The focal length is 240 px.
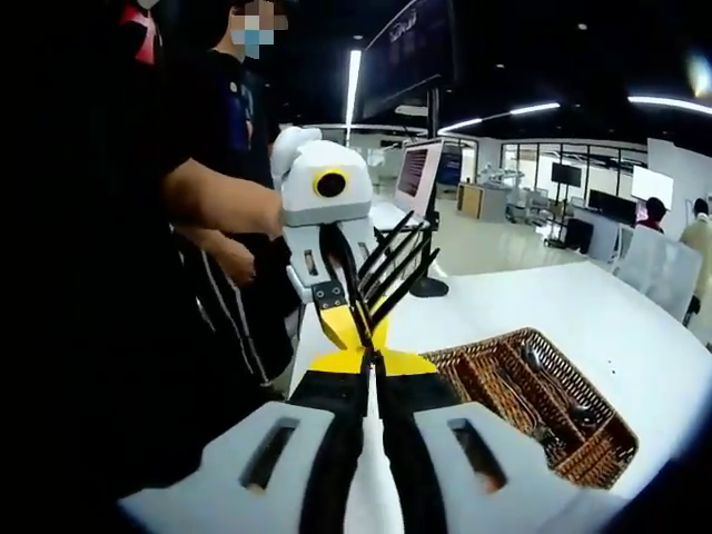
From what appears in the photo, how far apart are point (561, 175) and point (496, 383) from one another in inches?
175.44

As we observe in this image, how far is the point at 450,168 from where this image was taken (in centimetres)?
567.0

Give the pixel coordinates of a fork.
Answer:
[397, 292]

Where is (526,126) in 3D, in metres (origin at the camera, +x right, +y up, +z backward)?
(4.075, 3.137, -4.438)

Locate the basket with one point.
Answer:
(614, 451)

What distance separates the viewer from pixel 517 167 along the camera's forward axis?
5.043 meters

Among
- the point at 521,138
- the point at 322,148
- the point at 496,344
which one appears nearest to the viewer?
the point at 322,148

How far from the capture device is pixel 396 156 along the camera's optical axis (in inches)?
205.92

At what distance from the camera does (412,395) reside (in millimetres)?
67

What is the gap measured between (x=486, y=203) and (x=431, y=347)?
5184mm

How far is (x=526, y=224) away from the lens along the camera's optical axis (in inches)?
191.54

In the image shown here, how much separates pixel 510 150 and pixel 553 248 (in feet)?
10.655

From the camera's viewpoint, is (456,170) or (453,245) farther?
(456,170)

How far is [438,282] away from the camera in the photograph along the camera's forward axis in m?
0.586

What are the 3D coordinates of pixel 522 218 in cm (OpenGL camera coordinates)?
(375.6, 72.1, -483.9)

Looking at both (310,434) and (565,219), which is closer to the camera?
(310,434)

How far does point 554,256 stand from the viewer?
9.798ft

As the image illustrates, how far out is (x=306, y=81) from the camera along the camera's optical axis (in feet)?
11.635

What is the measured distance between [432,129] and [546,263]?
3.270 m
